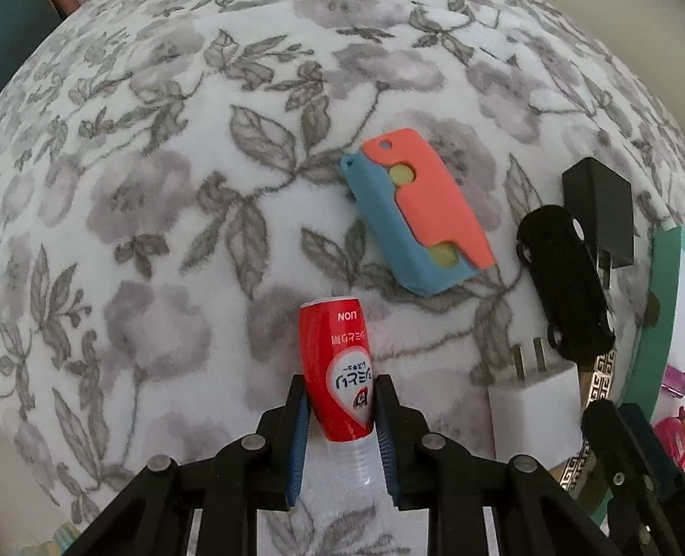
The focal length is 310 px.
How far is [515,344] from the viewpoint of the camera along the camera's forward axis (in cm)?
15.2

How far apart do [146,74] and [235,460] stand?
29.3 cm

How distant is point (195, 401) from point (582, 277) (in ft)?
0.70

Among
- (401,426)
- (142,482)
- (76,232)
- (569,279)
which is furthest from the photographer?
(76,232)

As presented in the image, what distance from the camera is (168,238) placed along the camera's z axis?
157mm

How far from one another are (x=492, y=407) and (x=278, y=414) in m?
0.12

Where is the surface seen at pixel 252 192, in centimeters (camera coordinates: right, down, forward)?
(-5.0, -4.8, 16.3)

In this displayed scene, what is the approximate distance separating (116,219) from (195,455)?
0.503 ft

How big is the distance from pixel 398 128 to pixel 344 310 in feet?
0.41

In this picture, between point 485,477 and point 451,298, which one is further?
point 451,298

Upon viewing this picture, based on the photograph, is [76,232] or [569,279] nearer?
[569,279]

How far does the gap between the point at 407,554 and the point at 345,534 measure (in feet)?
0.14

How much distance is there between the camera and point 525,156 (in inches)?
6.90

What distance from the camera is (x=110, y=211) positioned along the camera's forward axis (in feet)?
0.52

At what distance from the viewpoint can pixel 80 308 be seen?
0.484ft

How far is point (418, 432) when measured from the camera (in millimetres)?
86

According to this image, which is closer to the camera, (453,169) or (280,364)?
(280,364)

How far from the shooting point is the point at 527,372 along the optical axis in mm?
148

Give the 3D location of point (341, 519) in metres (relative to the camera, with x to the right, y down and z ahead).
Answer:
(0.000, 0.130, 0.131)

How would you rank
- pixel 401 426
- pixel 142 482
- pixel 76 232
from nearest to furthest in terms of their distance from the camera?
pixel 142 482 → pixel 401 426 → pixel 76 232

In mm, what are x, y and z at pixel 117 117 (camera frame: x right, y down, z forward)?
(-179, -135, 175)

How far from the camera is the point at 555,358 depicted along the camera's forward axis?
147mm

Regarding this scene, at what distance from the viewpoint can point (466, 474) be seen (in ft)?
0.20
